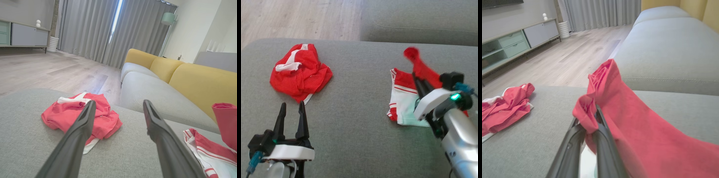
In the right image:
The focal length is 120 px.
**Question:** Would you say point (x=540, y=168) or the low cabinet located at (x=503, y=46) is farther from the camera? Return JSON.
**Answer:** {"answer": "low cabinet located at (x=503, y=46)"}

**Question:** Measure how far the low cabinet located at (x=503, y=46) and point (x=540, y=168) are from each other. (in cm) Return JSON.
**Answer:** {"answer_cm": 212}

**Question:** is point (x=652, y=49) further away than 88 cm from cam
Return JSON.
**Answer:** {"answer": false}

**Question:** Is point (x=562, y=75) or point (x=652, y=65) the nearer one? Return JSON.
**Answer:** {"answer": "point (x=652, y=65)"}

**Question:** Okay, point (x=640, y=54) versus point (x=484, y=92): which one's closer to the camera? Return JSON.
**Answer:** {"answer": "point (x=640, y=54)"}

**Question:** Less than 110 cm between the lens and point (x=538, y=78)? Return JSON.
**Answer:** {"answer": false}

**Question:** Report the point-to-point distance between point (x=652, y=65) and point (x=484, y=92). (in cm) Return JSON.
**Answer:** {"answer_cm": 182}

